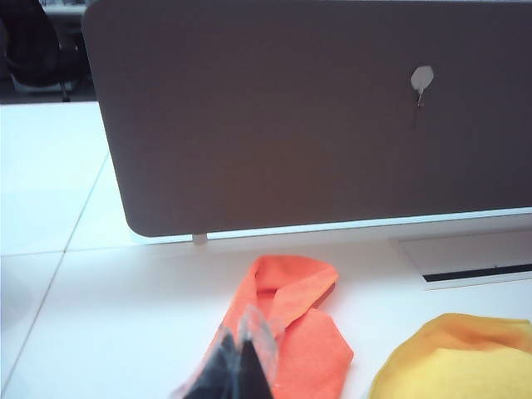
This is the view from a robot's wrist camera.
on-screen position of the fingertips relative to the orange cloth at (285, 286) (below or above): below
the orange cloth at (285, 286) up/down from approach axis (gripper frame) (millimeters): down: 256
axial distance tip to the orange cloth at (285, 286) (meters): 0.310
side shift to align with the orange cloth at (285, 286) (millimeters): right: 22
